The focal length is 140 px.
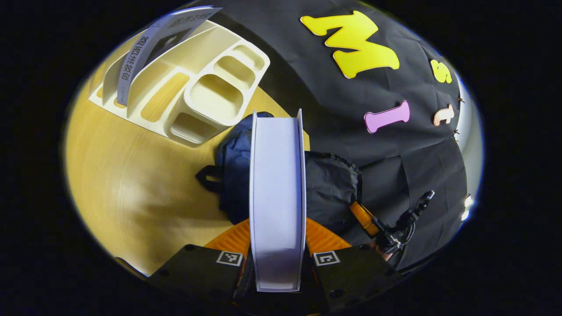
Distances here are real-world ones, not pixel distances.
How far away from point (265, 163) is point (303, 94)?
53.2 cm

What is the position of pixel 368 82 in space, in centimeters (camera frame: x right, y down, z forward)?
(35.1, -34.9, 38.9)

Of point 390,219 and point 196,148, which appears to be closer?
point 196,148

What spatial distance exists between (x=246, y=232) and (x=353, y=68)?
603mm

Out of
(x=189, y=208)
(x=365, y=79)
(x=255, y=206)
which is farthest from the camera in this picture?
(x=365, y=79)

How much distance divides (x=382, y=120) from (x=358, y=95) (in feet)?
0.81

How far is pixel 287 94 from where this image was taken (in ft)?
1.75

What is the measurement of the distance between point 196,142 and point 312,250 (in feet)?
0.93

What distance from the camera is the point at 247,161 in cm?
33.1

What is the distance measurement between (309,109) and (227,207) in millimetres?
562

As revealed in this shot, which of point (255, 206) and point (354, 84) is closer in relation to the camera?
point (255, 206)

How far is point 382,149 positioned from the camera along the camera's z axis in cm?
76.9

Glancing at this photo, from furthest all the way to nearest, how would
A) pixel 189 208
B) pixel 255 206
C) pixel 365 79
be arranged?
pixel 365 79 > pixel 189 208 > pixel 255 206

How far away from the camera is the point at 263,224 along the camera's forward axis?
9.0 centimetres

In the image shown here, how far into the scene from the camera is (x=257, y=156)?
0.10 m

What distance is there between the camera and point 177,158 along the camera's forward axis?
0.23 m

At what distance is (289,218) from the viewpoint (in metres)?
0.09

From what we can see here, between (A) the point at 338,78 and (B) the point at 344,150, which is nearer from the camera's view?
(A) the point at 338,78

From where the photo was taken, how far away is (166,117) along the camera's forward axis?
21.2 centimetres

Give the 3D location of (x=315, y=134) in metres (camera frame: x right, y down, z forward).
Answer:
(0.203, -0.167, 0.779)

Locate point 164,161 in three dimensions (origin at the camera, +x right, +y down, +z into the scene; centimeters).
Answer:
(-23.7, 0.3, 21.4)

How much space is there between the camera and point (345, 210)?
0.30 metres

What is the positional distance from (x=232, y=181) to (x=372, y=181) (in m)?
0.85
